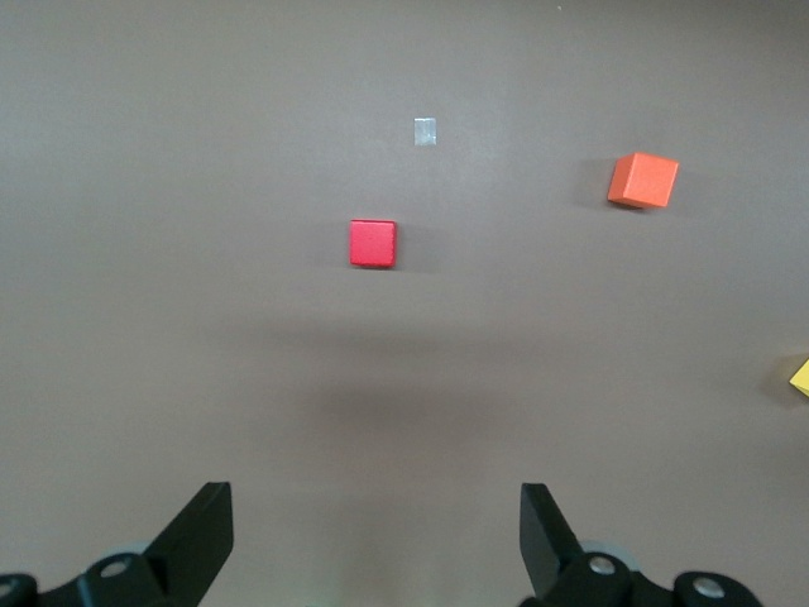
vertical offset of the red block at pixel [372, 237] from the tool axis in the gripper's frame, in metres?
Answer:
0.107 m up.
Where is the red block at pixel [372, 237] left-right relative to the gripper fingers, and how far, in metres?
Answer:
0.030 m left.
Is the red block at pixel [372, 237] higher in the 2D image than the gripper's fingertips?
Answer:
Yes.
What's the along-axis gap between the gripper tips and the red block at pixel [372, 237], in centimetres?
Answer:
38.1 cm.
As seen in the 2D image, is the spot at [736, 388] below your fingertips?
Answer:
No.
